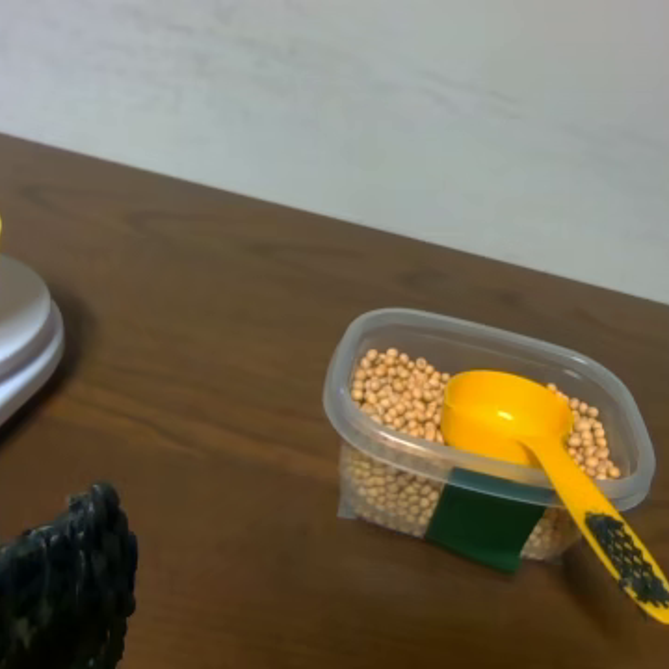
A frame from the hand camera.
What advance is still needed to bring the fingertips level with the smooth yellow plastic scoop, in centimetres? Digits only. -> 17
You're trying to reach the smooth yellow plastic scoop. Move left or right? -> right
